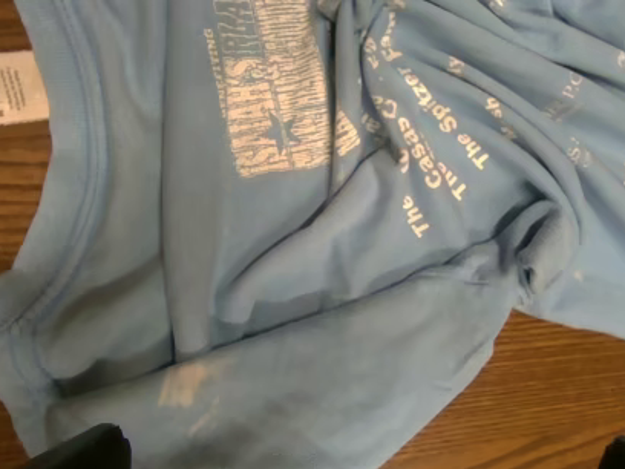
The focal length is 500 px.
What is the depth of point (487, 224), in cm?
25.9
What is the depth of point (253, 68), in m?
0.22
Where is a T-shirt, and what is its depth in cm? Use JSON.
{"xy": [357, 173], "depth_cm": 23.8}
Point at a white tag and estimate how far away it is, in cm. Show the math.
Position in the image: (6, 71)
Edge pixels: (1, 52), (19, 122)
Span in the image = sqrt((19 - 1)^2 + (122 - 52)^2) = 72 px
Actual span ≈ 2.7 cm
Depth = focal length * actual span / span in the image = 500 * 2.7 / 72 = 18.8 cm
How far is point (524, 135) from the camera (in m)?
0.26
